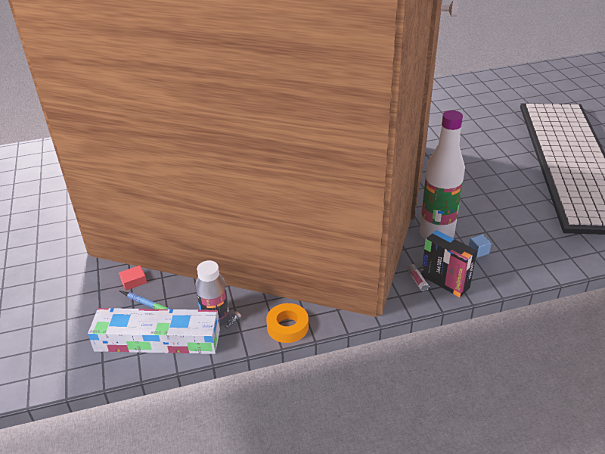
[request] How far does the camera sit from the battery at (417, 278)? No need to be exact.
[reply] 1.04 metres
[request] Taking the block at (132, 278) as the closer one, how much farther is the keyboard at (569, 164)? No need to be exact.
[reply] 0.21 metres
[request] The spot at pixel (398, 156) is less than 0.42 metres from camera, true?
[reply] no
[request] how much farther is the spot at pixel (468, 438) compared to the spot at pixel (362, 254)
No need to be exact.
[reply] 0.66 metres
